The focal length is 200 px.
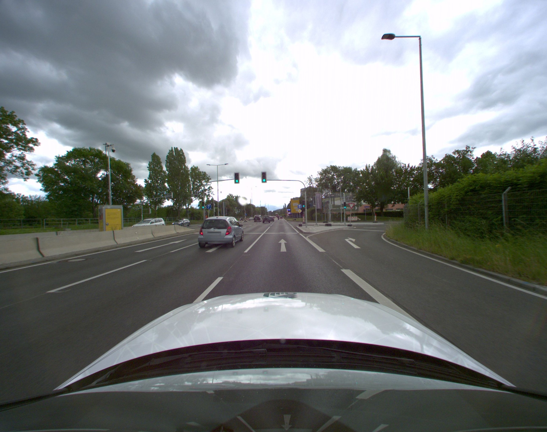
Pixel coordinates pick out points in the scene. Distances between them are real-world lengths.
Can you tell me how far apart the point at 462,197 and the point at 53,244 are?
17.1 metres

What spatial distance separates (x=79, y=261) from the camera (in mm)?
7317

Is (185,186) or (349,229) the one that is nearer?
(349,229)

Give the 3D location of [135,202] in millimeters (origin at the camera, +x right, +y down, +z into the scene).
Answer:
(-31657, -2694, 45590)

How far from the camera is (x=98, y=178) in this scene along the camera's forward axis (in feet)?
138

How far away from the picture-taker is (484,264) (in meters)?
5.42

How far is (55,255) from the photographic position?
792 centimetres

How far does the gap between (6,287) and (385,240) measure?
1512cm

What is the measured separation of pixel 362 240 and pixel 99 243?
14.4 m

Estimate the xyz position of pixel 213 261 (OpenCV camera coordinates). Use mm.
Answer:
(-2204, 1610, 7105)

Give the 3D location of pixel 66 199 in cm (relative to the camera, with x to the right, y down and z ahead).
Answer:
(-3250, -227, 3149)

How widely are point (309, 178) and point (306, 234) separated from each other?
179 ft

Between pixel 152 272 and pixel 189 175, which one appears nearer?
pixel 152 272

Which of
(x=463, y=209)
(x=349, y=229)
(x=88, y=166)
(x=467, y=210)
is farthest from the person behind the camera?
(x=88, y=166)

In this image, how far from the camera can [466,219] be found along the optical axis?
8627mm

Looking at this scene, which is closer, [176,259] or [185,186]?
[176,259]

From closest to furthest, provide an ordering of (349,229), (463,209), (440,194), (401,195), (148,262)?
(148,262) → (463,209) → (440,194) → (349,229) → (401,195)

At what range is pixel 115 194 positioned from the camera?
41415 millimetres

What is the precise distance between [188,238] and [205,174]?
210 ft

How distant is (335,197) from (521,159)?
128ft

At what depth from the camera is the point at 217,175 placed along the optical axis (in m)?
38.6

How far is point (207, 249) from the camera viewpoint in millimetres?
9887

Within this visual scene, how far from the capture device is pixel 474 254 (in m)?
5.94
